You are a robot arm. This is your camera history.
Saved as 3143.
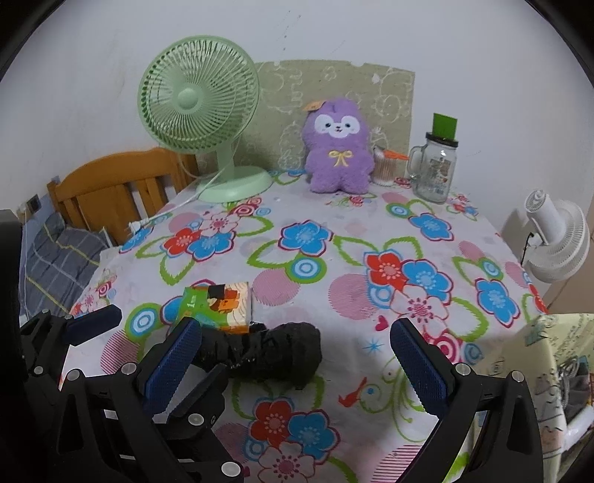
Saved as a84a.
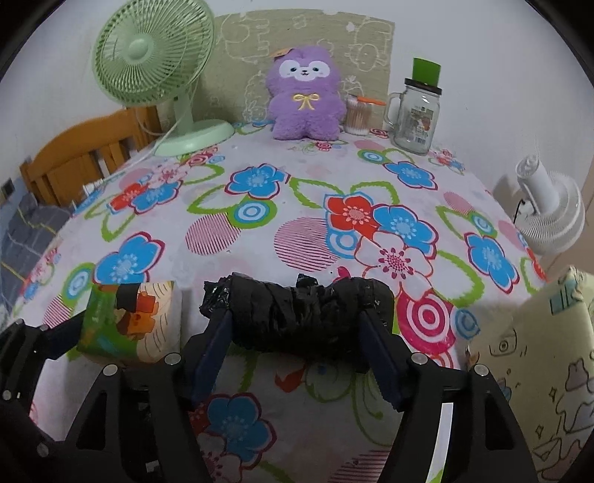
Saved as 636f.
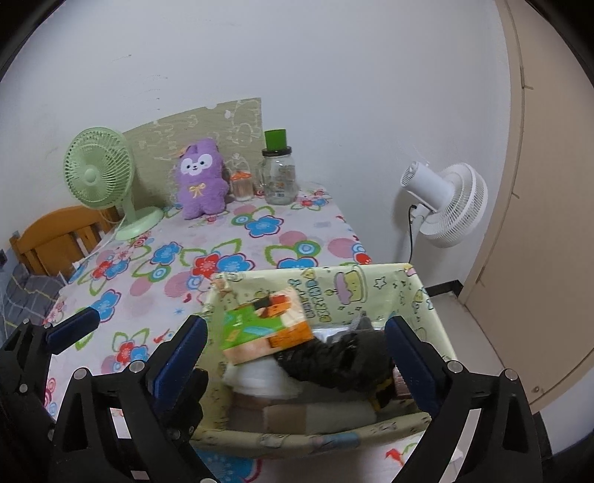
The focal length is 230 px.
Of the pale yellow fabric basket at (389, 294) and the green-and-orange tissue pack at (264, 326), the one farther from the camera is the pale yellow fabric basket.
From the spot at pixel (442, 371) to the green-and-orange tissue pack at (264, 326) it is 5.1 in.
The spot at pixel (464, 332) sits 37.6 in from the camera.
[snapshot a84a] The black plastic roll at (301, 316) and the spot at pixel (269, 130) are 16.2 in apart.
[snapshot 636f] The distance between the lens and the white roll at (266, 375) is 6.7 in.
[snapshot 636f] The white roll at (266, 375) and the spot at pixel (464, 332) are 50.4 in apart.
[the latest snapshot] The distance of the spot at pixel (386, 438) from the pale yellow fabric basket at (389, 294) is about 6.1 in.
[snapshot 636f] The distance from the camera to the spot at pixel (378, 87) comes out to 20.5 in.
